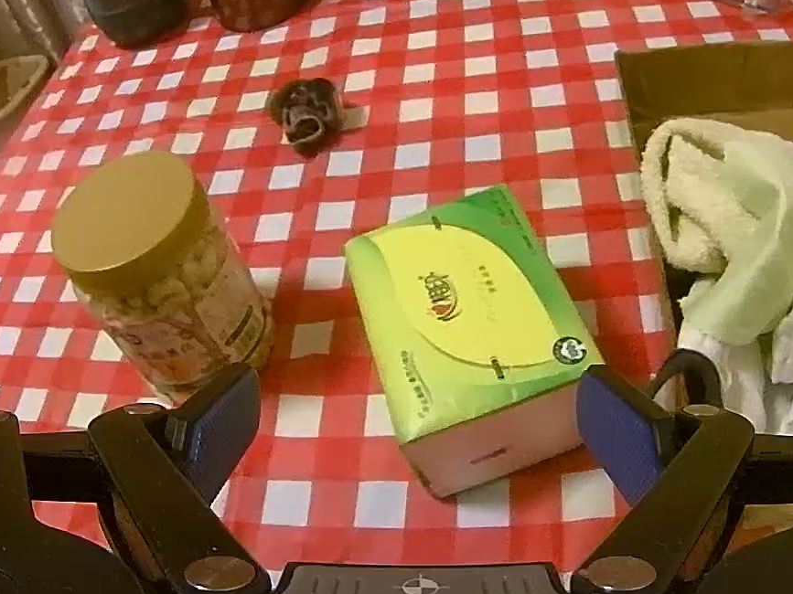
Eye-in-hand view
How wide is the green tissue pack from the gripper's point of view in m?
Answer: 0.095
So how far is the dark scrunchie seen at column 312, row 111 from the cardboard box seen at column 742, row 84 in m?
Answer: 0.335
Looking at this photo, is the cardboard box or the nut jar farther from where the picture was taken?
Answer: cardboard box
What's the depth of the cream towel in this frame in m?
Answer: 0.327
